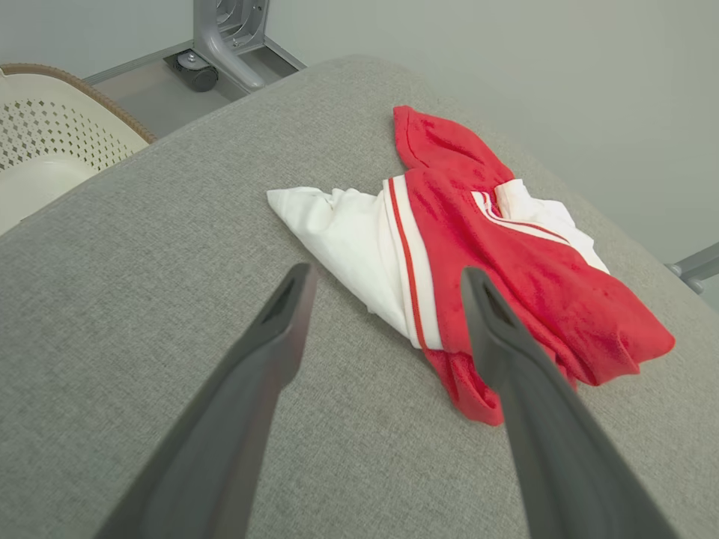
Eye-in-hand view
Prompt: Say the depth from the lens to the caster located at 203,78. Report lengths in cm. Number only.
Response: 68.8

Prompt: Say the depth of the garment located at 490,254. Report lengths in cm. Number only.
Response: 19.8

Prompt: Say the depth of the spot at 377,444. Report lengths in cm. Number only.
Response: 18.1

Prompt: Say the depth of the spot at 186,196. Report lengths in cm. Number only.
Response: 21.4

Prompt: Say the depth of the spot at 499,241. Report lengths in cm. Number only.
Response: 20.6

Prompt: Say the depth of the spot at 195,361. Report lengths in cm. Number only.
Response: 17.4

